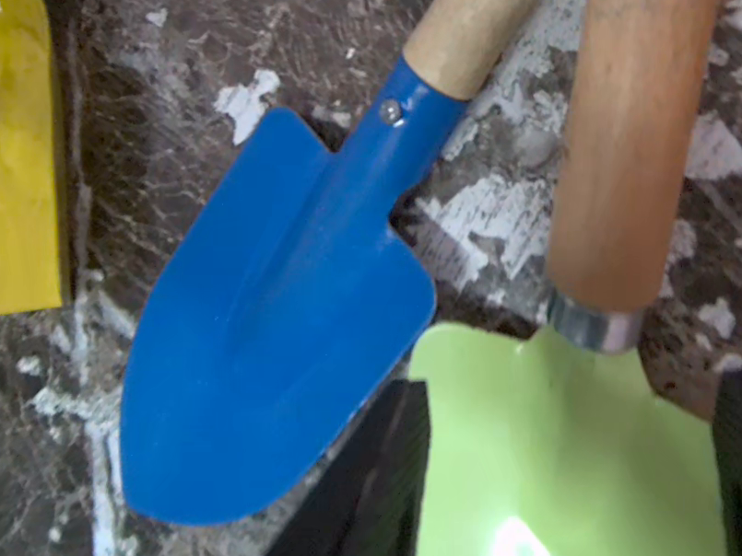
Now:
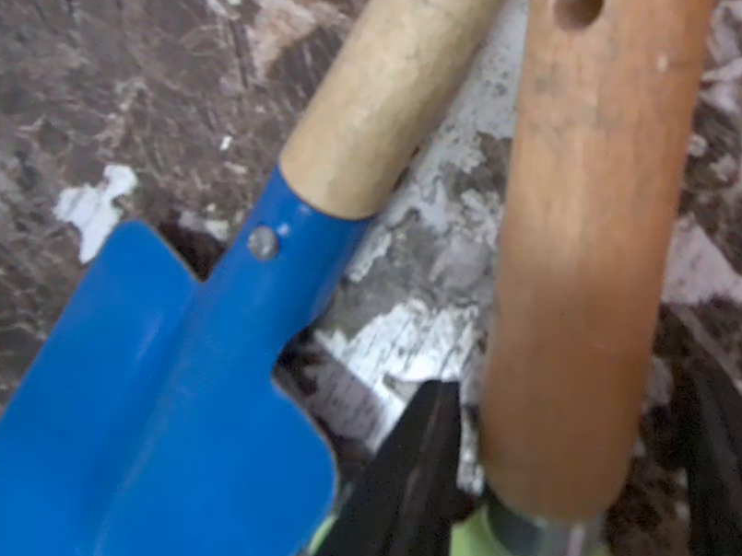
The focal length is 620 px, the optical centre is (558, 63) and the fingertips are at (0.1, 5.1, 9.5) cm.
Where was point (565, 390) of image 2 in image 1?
[617, 206]
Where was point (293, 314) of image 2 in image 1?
[406, 174]
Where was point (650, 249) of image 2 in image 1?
[682, 102]
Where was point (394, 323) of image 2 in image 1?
[478, 192]
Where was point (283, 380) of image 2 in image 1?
[394, 229]
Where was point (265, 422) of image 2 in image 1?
[379, 257]
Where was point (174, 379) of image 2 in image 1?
[312, 223]
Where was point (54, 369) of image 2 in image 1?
[214, 222]
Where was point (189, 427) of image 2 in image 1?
[321, 261]
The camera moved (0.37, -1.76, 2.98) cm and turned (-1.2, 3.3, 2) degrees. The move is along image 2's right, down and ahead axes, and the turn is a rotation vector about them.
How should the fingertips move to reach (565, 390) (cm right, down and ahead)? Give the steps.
In image 1: (617, 206)
Lens distortion: small
With the camera's turn undone = (617, 206) rotated by (1.2, -3.3, -2) degrees = (586, 190)
Disparity in y = 190 − 390 = -200 px
Pixels from centre = 190 − 63 = 127 px
Depth = (focal length × move down − pixels from centre × move ahead) ÷ disparity = (620 × (-1.76) − 127 × 2.98) ÷ (-200) = (-1091.2 − 378.46) ÷ (-200) = -1469.66 ÷ (-200) = 7.3 cm
Right of the camera ≈ 0.1 cm
Down from the camera ≈ 3.6 cm
From the fingertips = (right, down, depth) − fingertips = (0.1, 3.6, 7.3) − (0.1, 5.1, 9.5) = (0.0, -1.5, -2.2) cm
If I closed now, would that point be between the fingertips? no
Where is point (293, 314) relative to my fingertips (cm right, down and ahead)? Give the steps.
In image 1: (406, 174)
Lens distortion: small
With the camera's turn undone = (406, 174) rotated by (1.2, -3.3, -2) degrees = (372, 168)
Disparity in y = 168 − 314 = -146 px
Pixels from centre = 168 − 63 = 105 px
Depth = (focal length × move down − pixels from centre × move ahead) ÷ disparity = (620 × (-1.76) − 105 × 2.98) ÷ (-146) = (-1091.2 − 312.9) ÷ (-146) = -1404.1 ÷ (-146) = 9.6 cm
Right of the camera ≈ -4.1 cm
Down from the camera ≈ 3.6 cm
From the fingertips = (right, down, depth) − fingertips = (-4.1, 3.6, 9.6) − (0.1, 5.1, 9.5) = (-4.2, -1.5, 0.1) cm
If I closed now, would that point be between the fingertips? maybe
